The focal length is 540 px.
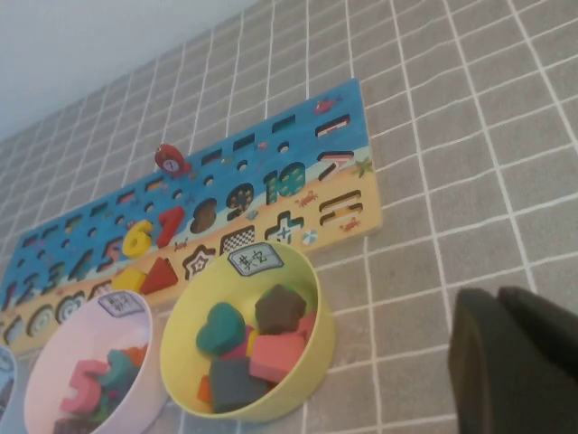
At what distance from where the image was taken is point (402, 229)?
377 millimetres

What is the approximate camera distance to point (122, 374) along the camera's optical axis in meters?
0.405

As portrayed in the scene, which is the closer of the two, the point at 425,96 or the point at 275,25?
the point at 425,96

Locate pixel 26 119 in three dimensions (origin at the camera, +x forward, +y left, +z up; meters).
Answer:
(0.912, 0.422, 0.172)

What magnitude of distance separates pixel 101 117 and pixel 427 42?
1.590ft

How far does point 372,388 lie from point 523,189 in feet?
0.510

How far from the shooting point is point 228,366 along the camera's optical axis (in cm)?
34.3

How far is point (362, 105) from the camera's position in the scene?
475mm

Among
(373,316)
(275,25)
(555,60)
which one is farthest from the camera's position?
(275,25)

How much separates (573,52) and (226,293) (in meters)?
0.300

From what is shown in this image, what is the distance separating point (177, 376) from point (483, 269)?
20.4 centimetres

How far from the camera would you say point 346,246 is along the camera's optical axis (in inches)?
15.57

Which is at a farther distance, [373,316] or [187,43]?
[187,43]

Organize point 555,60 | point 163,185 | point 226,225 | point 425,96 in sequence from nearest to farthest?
point 555,60 < point 425,96 < point 226,225 < point 163,185

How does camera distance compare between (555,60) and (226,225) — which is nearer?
(555,60)

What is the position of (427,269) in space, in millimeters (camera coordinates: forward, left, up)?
(348, -93, -30)

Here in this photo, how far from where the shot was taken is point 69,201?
26.65 inches

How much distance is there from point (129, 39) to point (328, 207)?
1.675 ft

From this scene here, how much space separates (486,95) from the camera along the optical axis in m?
0.408

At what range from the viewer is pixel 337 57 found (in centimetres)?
54.7

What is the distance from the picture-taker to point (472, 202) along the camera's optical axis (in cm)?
36.0

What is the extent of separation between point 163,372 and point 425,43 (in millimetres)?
350

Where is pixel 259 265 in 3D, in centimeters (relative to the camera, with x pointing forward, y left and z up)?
(38.9, 1.6, -3.0)
